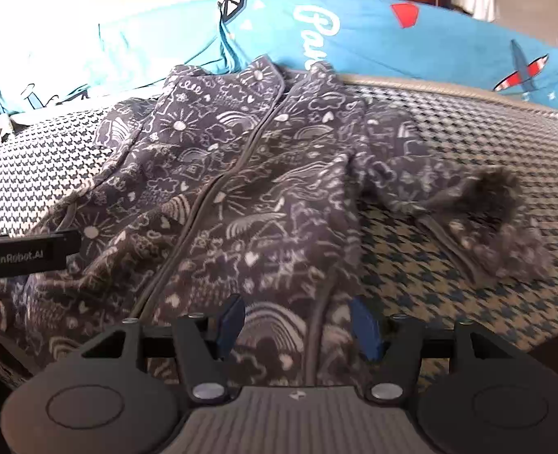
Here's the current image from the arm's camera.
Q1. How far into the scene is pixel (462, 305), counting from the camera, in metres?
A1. Pixel (462, 305) appears at a camera distance of 0.206 m.

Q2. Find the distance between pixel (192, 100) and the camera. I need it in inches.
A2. The distance between the lens and pixel (192, 100) is 14.7 in.

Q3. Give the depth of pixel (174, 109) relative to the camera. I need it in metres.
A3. Relative to the camera, pixel (174, 109) sits at a depth of 0.356 m.

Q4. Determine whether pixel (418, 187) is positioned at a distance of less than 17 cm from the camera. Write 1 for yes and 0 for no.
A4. 0

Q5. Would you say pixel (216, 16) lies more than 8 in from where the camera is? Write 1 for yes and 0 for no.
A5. 1

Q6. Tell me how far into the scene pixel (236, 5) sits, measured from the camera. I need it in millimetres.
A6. The depth of pixel (236, 5) is 438 mm.

